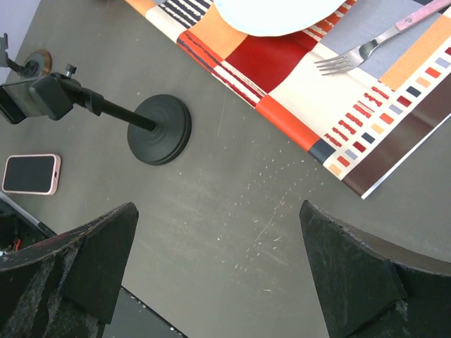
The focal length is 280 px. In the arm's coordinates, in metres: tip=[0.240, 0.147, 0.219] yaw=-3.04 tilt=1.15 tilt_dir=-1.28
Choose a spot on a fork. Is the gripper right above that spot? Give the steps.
Fork: at (342, 63)
Spot straight below the gripper: (286, 225)
Offset right in the image ≈ 0.081 m
Offset up in the image ≈ 0.196 m
Image right, in the arm's axes = (cos(yaw), sin(yaw)) = (cos(-3.04), sin(-3.04)) = (-0.995, -0.101)
Image up, in the arm's axes = (-sin(yaw), cos(yaw)) = (0.101, -0.995)
Move = offset right × image right + offset up × image up = 0.081 × (-0.995, -0.101) + 0.196 × (0.101, -0.995) = (-0.061, -0.203) m
Target = tip + move = (0.240, 0.147) + (-0.061, -0.203) = (0.179, -0.056) m
Length of the move = √((-0.061)² + (-0.203)²) = 0.212 m
Lined up (within 0.02 m)? 0.212 ≥ 0.02, so no
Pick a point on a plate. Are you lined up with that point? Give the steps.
Plate: at (257, 17)
Spot straight below the gripper: (286, 225)
Offset right in the image ≈ -0.018 m
Offset up in the image ≈ 0.274 m
Image right, in the arm's axes = (cos(yaw), sin(yaw)) = (cos(-3.04), sin(-3.04)) = (-0.995, -0.101)
Image up, in the arm's axes = (-sin(yaw), cos(yaw)) = (0.101, -0.995)
Move = offset right × image right + offset up × image up = -0.018 × (-0.995, -0.101) + 0.274 × (0.101, -0.995) = (0.046, -0.271) m
Target = tip + move = (0.240, 0.147) + (0.046, -0.271) = (0.286, -0.124) m
Length of the move = √(0.046² + (-0.271)²) = 0.275 m
Lined up (within 0.02 m)? 0.275 ≥ 0.02, so no
